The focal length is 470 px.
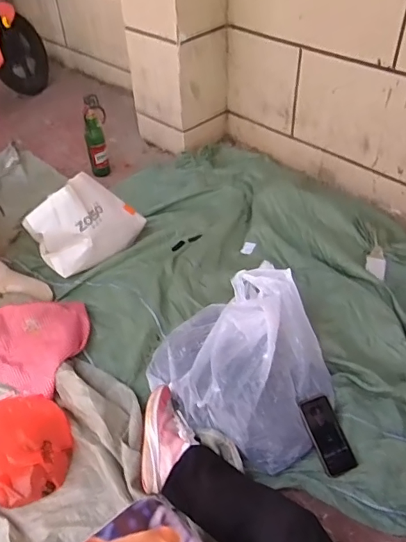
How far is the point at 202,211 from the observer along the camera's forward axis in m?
1.655

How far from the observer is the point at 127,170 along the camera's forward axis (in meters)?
1.950

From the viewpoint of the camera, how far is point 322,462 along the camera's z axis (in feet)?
3.154

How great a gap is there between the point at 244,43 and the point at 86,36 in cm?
118.9

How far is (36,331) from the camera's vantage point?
1214 mm

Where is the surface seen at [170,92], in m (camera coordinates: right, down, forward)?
(-0.124, -0.668, 1.866)

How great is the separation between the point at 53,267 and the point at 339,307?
2.770 ft

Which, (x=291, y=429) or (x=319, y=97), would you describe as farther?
(x=319, y=97)

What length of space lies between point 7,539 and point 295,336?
740mm

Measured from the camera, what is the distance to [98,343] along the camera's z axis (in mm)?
1275

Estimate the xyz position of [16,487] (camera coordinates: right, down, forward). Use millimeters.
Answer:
(-392, 455, 930)

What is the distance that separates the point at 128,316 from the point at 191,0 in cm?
108.2

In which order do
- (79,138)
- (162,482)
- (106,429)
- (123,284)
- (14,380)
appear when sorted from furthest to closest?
(79,138) → (123,284) → (14,380) → (106,429) → (162,482)

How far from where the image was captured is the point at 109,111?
2.484m

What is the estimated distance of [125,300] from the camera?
1380 mm

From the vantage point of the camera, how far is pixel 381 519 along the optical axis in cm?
87.9

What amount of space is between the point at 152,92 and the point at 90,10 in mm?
869

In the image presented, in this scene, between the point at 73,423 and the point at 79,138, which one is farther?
the point at 79,138

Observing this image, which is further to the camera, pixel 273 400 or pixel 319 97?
pixel 319 97

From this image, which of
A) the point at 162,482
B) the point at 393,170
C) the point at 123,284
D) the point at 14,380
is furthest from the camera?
the point at 393,170

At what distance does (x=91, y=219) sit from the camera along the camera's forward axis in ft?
4.541

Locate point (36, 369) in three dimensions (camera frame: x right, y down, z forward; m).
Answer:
(-0.424, 0.252, 1.165)

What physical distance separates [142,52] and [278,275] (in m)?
1.184
